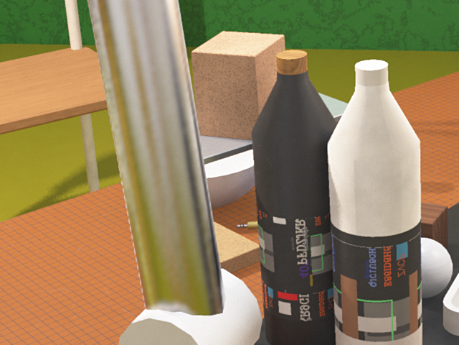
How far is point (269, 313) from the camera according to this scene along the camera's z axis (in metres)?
1.241

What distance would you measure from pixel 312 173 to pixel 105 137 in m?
2.545

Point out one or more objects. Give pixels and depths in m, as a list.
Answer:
- box [234, 81]: 1.215 m

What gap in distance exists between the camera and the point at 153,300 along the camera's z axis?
41.52 inches

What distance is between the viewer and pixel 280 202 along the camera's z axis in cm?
117.3

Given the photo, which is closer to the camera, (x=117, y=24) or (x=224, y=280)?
(x=117, y=24)

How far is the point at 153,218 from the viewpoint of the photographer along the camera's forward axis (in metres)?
1.019

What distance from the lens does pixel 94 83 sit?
2663 mm

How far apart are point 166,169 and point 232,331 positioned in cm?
17.2

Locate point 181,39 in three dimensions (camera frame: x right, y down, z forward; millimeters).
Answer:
(-40, -110, 990)

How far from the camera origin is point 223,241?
1450mm

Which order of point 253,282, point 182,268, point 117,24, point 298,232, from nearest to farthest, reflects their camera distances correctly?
1. point 117,24
2. point 182,268
3. point 298,232
4. point 253,282

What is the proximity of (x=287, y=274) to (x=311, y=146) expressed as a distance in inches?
5.54

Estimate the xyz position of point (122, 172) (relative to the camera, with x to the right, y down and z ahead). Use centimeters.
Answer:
(-9.2, 0.0, 102.3)

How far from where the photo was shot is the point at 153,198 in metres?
1.012

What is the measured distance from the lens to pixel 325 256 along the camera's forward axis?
1.197 m

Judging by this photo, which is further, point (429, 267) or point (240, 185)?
point (240, 185)

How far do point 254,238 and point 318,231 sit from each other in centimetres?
32.0
